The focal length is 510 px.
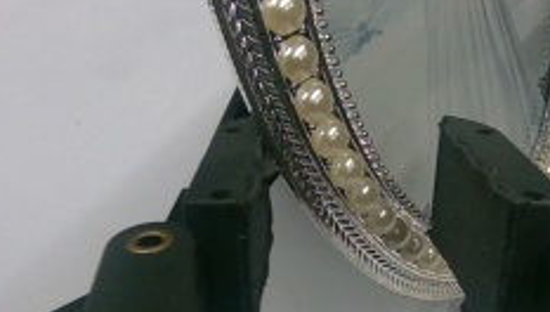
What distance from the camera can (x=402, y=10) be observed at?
0.109m

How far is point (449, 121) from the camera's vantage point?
0.102 metres

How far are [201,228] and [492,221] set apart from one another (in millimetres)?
46

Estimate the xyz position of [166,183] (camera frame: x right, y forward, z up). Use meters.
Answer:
(-0.041, 0.202, -0.011)

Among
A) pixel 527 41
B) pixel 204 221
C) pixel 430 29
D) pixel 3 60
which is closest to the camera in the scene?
pixel 204 221

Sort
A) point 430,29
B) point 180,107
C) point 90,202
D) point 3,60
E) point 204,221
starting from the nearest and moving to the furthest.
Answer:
point 204,221, point 430,29, point 90,202, point 180,107, point 3,60

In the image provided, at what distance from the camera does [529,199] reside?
7.5 cm

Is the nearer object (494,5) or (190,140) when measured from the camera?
(494,5)

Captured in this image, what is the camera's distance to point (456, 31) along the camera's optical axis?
12.3 centimetres

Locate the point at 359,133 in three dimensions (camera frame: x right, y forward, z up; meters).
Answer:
(0.016, 0.094, 0.004)

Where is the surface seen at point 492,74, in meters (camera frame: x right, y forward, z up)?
(0.059, 0.136, 0.022)

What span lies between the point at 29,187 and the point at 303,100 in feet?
0.520

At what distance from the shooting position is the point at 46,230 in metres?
0.195

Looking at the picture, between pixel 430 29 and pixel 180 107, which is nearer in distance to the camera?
pixel 430 29

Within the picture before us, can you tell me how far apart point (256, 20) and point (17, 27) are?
0.808 ft

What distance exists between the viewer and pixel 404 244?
0.100 m

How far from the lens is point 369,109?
0.105 meters

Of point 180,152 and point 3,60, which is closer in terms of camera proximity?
point 180,152

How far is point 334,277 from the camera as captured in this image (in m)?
0.166

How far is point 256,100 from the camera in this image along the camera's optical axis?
9.1 centimetres

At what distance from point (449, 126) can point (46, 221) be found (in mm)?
157

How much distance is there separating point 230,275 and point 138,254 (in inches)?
0.58
